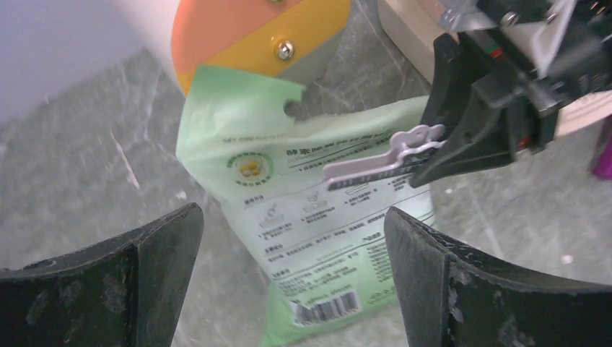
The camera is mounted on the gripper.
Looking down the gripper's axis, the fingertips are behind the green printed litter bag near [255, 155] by 5 inches.
